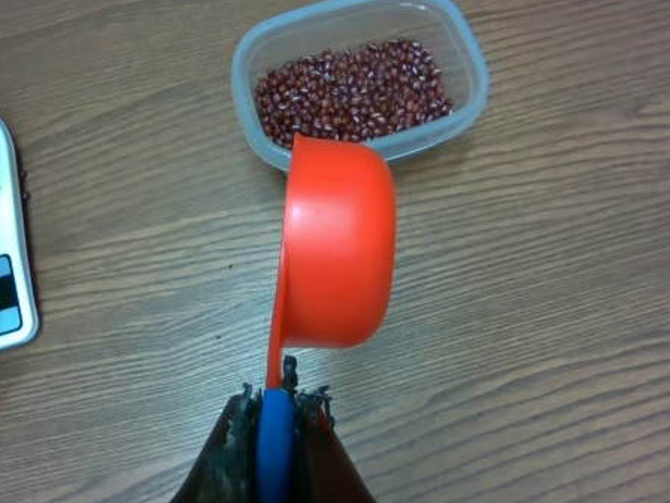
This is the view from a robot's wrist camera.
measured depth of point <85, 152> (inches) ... 14.6
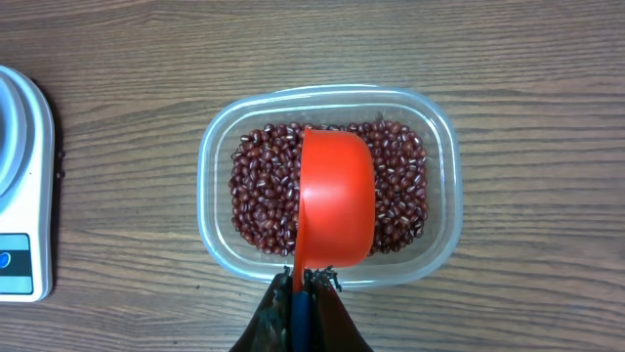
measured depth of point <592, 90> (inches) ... 9.4
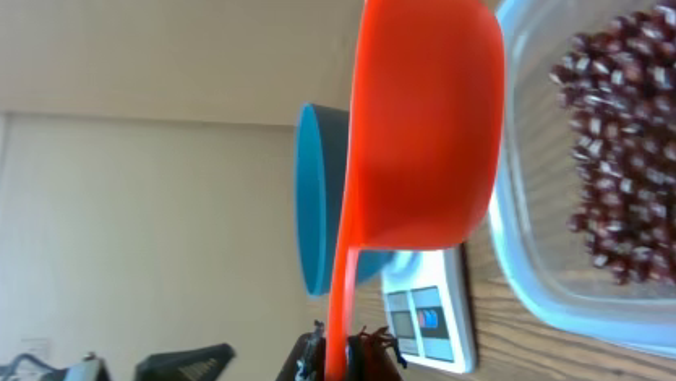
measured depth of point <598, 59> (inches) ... 7.1
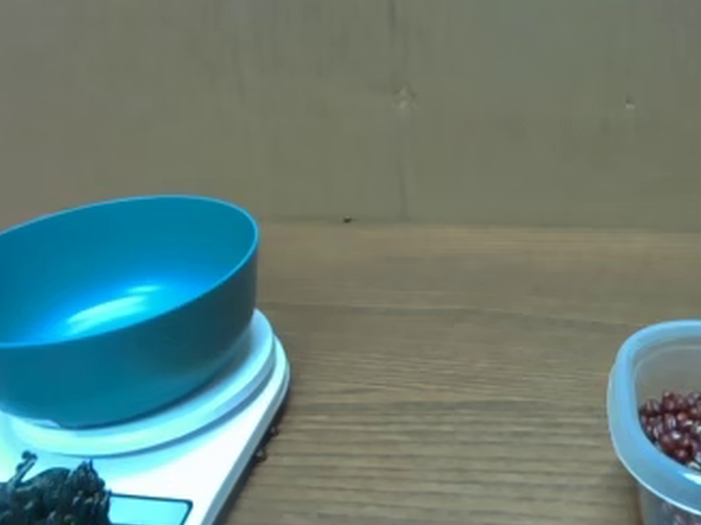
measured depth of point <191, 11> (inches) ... 24.6
